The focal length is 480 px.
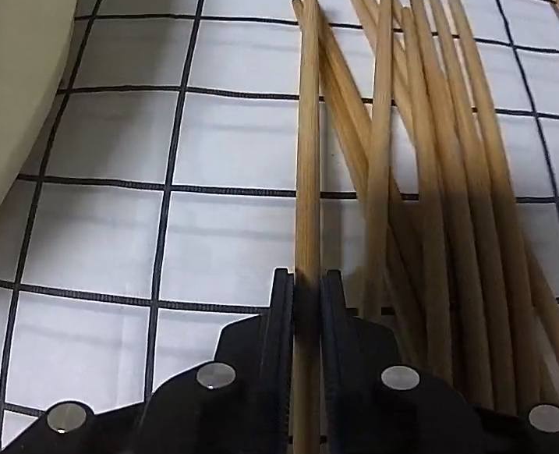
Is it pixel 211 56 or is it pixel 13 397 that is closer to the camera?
pixel 13 397

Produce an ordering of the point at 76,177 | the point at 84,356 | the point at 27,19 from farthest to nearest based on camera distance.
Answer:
the point at 76,177
the point at 84,356
the point at 27,19

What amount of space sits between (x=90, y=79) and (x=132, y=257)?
7.5 cm

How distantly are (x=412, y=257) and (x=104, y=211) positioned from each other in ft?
0.332

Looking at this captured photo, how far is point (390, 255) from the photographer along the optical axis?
0.150m

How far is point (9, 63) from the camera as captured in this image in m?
0.109

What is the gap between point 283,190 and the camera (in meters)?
0.158

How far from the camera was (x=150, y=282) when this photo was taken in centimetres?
14.5

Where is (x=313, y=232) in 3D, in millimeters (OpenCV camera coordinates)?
(10, 2, 147)

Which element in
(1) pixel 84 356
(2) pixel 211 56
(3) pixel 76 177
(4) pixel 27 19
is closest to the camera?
(4) pixel 27 19

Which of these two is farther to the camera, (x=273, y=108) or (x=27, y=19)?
(x=273, y=108)

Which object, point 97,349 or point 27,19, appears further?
point 97,349

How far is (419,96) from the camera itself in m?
0.170

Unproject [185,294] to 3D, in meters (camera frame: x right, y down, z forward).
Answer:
(-0.029, 0.021, 0.144)

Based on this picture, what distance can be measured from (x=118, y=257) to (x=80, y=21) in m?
0.109

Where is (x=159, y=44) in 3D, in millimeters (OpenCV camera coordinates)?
(-49, -72, 178)

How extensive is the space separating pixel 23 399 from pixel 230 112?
0.121 m

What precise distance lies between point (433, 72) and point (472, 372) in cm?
11.5

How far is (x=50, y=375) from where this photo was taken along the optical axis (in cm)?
13.1

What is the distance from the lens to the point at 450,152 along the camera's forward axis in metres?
0.162

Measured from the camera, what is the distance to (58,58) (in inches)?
5.65

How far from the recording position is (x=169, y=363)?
0.136 m

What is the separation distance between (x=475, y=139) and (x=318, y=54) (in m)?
0.068
